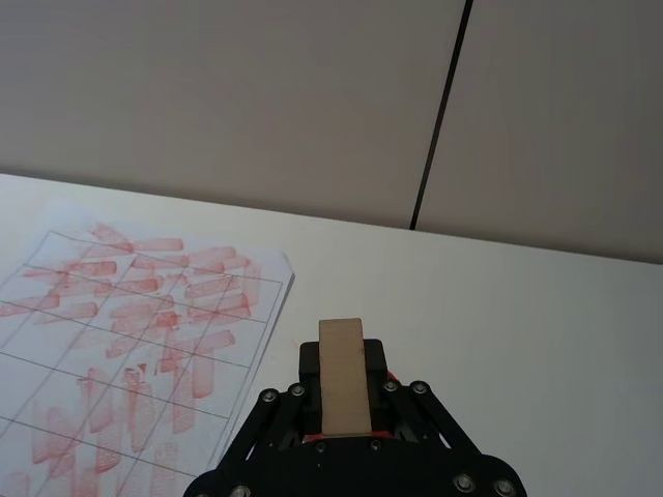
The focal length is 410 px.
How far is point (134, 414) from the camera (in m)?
0.236
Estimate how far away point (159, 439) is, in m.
0.228
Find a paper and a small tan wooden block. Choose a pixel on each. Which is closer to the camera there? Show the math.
Paper: at (137, 328), depth ≈ 27.1 cm
Small tan wooden block: at (346, 408), depth ≈ 14.8 cm
Comparison: 14.8 < 27.1
Closer to the camera: small tan wooden block
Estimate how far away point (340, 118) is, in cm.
29.0
